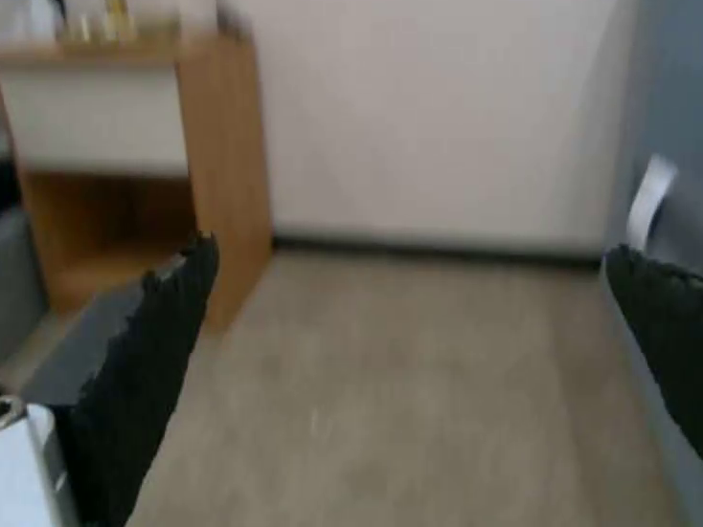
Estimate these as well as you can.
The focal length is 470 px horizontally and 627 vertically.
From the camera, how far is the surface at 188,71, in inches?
Roughly 33.4 inches from the viewpoint.
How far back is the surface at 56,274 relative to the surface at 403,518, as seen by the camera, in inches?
About 15.4 inches.
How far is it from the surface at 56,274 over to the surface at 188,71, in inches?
Best guess: 19.1 inches.
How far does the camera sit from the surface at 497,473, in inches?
Close to 27.3 inches.
